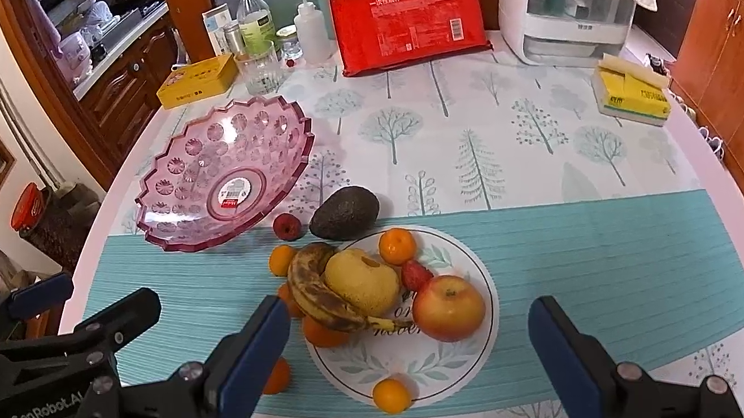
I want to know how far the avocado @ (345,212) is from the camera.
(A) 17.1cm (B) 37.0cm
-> (B) 37.0cm
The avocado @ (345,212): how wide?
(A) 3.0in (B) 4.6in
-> (A) 3.0in
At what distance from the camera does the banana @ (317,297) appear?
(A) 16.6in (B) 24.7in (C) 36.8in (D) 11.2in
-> (D) 11.2in
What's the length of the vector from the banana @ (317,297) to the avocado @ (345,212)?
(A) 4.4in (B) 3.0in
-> (A) 4.4in
